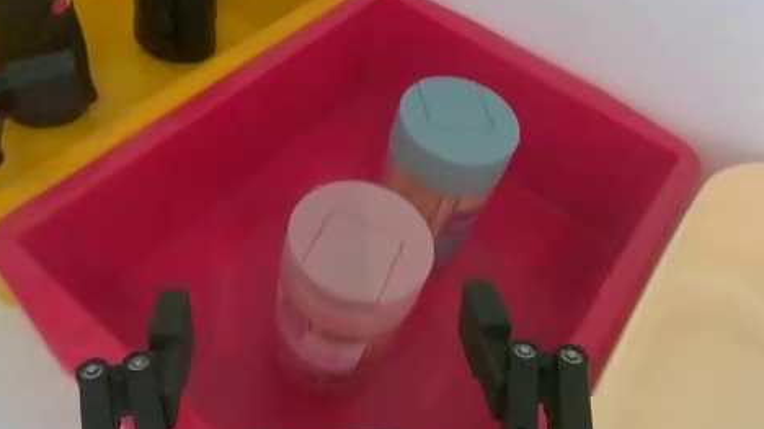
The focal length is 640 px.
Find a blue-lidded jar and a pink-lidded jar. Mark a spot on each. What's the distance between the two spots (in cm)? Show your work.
Blue-lidded jar: at (456, 137), depth ≈ 24.6 cm
Pink-lidded jar: at (355, 260), depth ≈ 20.3 cm
Difference across the image ≈ 5.8 cm
Depth difference = 24.6 − 20.3 = 4.3 cm
Total distance = √(difference across the image² + depth difference²) = √(5.8² + 4.3²) = 7.2 cm
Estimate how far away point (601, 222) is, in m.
0.314
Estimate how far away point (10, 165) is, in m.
0.319
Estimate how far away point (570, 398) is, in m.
0.132
